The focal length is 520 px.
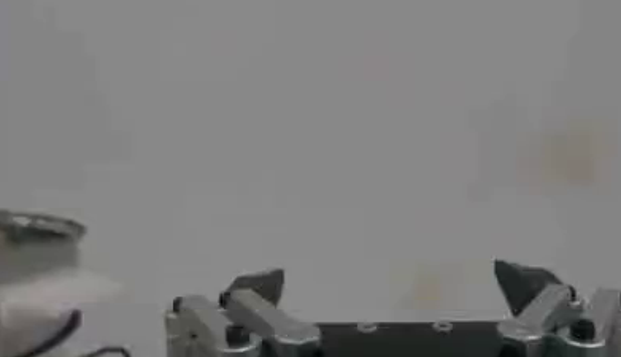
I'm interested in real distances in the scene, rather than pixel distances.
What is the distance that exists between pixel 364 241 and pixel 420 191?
0.089 meters

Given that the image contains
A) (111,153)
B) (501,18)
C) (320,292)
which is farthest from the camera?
(111,153)

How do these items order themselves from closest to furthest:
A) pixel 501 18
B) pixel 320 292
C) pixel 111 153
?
pixel 501 18 → pixel 320 292 → pixel 111 153

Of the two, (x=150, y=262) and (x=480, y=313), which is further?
(x=150, y=262)

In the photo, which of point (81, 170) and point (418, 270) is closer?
point (418, 270)

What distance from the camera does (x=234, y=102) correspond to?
650mm

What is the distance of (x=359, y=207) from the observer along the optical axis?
61.3 centimetres

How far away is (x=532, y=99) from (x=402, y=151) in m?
0.160

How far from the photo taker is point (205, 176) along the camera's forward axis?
662 millimetres

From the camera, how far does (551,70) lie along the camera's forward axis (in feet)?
1.820

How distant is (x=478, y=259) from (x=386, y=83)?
230 mm

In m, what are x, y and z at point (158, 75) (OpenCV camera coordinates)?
(-0.191, -0.131, 0.675)

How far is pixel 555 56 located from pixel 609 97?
75mm

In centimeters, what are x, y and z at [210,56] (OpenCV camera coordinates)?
(-12.3, -15.3, 65.7)

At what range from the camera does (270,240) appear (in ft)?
2.107

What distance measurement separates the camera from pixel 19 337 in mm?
349

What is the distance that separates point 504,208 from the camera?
0.572 m

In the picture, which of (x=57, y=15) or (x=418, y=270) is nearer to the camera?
(x=418, y=270)

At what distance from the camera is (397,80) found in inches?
23.54

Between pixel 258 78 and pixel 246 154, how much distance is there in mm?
94

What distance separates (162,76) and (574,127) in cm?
50.2

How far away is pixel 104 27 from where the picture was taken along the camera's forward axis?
69.4 cm

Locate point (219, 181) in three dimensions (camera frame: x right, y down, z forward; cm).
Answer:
(-10.9, 0.3, 65.7)
